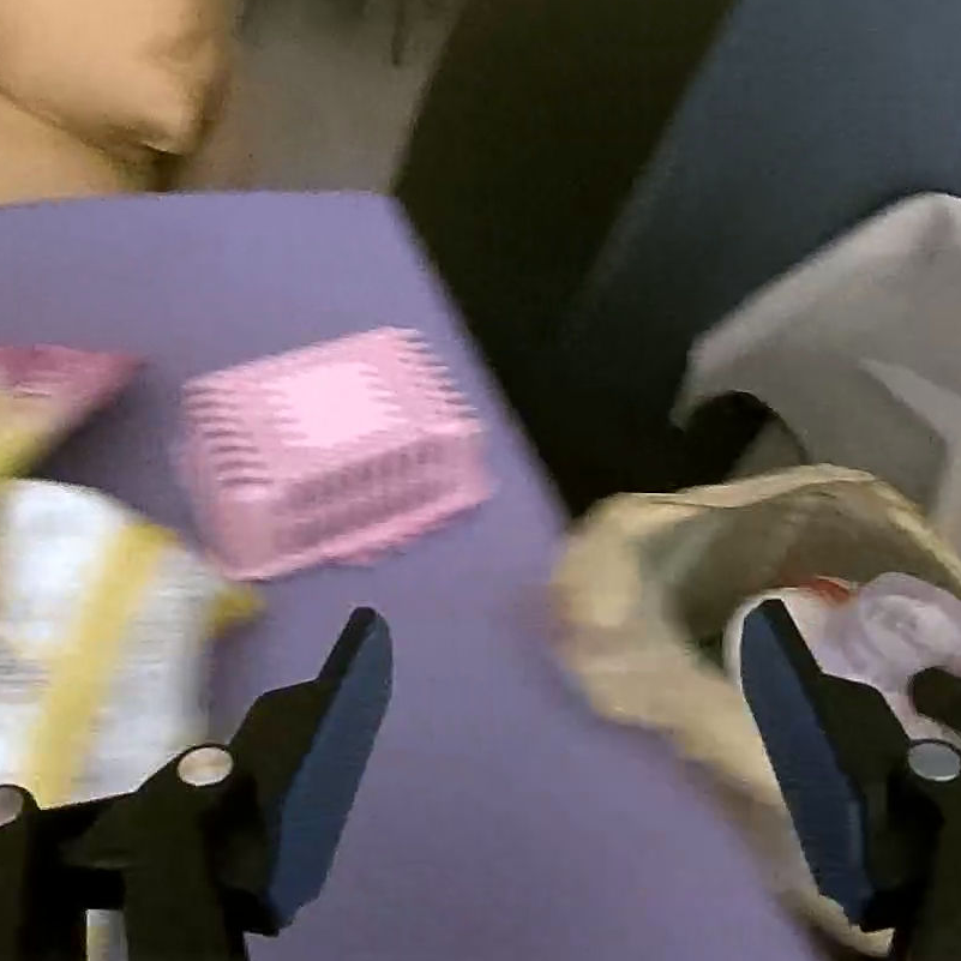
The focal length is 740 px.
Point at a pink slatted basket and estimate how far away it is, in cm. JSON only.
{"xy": [331, 449], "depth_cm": 19.1}
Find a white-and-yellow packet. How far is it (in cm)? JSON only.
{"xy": [88, 637], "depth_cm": 13.5}
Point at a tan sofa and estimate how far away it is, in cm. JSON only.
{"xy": [88, 17], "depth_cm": 29.4}
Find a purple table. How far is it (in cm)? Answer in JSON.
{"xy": [448, 881], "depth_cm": 15.6}
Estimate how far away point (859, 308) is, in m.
0.400
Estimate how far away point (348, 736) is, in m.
0.092
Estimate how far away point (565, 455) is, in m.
0.483
